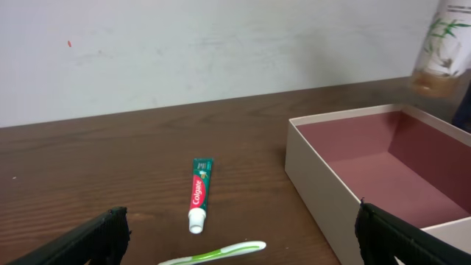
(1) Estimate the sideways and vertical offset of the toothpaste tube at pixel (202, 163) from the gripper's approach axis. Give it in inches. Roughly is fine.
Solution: The gripper should go 2in to the left and 6in down.
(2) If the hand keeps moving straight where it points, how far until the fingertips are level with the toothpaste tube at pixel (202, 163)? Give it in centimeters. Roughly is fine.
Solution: 26cm forward.
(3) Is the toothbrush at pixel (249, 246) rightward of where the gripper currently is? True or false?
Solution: True.
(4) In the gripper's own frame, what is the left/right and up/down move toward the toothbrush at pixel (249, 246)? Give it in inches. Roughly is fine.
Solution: The alignment correction needed for the toothbrush at pixel (249, 246) in gripper coordinates is 1in to the right and 6in down.
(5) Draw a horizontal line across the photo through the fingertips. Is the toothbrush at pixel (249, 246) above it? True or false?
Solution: False.
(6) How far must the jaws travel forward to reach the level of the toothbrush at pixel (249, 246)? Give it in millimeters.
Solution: 108mm ahead.
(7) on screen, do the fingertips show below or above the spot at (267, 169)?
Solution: In the image, the fingertips are below the spot at (267, 169).
